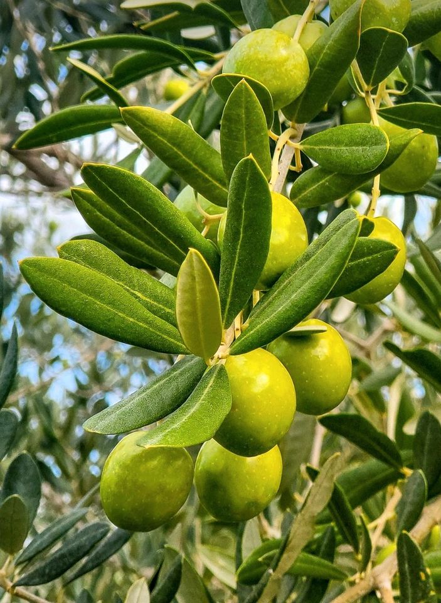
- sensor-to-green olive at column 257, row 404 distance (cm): 23.6
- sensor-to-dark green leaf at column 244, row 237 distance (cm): 23.8
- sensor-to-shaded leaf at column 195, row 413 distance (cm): 22.0
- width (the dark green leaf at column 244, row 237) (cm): 1.1
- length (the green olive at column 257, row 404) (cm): 2.5
